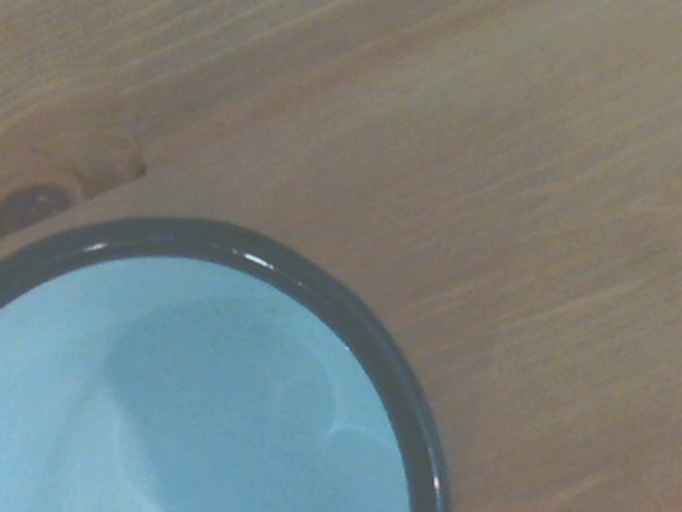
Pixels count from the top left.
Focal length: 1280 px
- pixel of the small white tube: No small white tube in view.
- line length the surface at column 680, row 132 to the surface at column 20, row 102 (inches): 5.6
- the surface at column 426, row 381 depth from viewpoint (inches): 10.4
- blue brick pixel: Can't see any blue brick.
